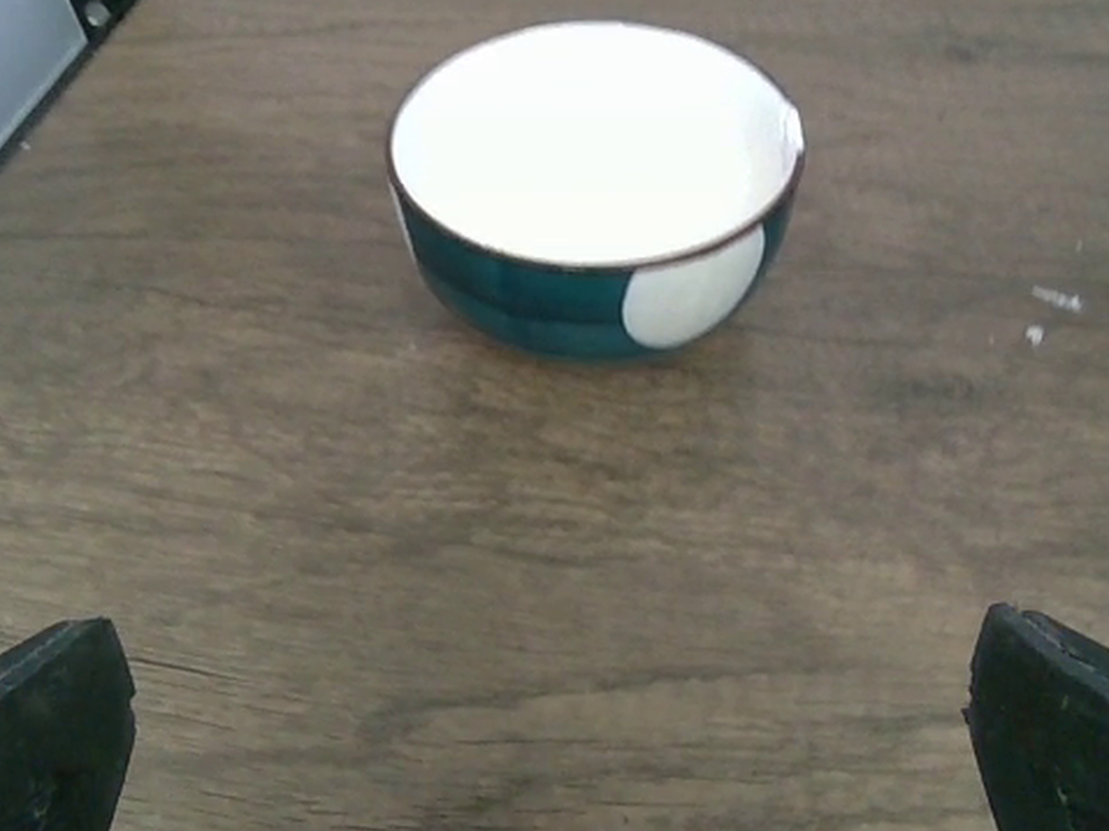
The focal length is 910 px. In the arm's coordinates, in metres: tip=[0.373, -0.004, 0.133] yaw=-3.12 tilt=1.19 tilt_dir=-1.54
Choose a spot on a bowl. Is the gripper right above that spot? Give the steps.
Bowl: pixel (597, 175)
Spot straight below the gripper: below the image
Gap right in the image ~ 0.016 m
Gap up in the image ~ 0.204 m
Image right, in the arm's axes = (cos(yaw), sin(yaw)) = (cos(-3.12), sin(-3.12)) = (-1.000, -0.022)
Image up, in the arm's axes = (-sin(yaw), cos(yaw)) = (0.022, -1.000)
Move = gap right * image right + gap up * image up = 0.016 * (-1.000, -0.022) + 0.204 * (0.022, -1.000) = (-0.012, -0.204) m
New position = tip + move = (0.373, -0.004) + (-0.012, -0.204) = (0.361, -0.208) m
Distance to move = sqrt((-0.012)**2 + (-0.204)**2) = 0.204 m
Lined up (within 0.02 m)? 0.204 >= 0.02, so no
